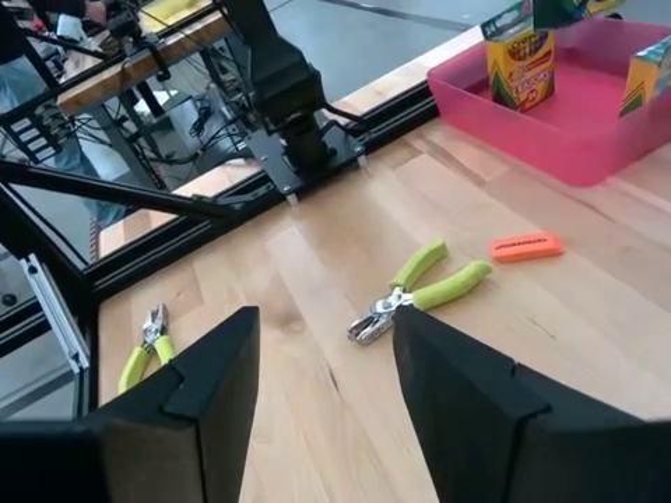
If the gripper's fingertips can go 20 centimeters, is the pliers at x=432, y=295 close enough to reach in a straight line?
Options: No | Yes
No
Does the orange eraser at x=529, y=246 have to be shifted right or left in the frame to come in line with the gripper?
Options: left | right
left
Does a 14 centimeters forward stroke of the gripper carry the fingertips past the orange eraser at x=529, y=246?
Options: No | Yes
No
